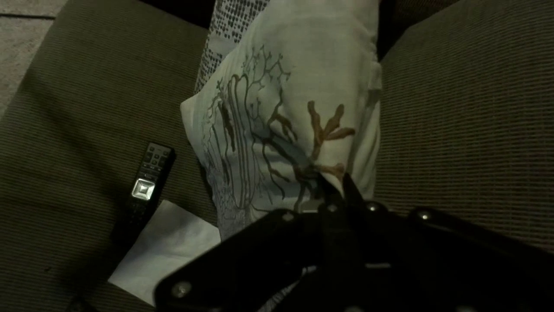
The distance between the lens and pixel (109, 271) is 54.4 cm.
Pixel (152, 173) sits 59.5 cm from the camera.
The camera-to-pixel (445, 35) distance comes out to 46.6 cm.
